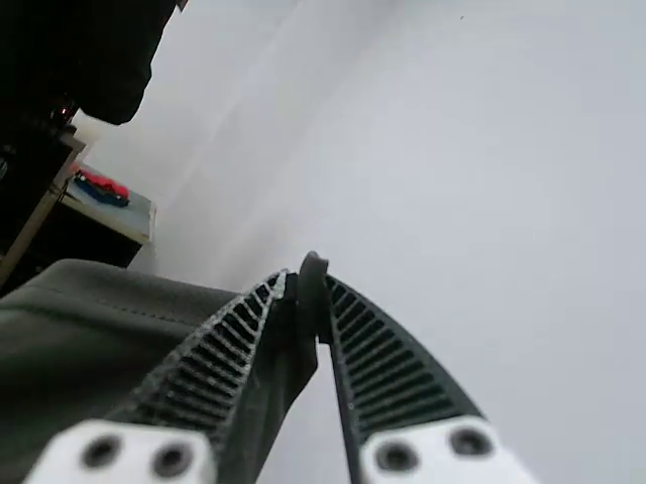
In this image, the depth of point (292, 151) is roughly 1.149m.
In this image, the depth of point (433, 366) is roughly 0.095m.
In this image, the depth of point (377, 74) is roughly 1.018m.
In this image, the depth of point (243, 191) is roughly 1.257m.
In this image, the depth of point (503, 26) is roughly 0.786m.
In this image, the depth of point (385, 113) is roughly 0.932m.
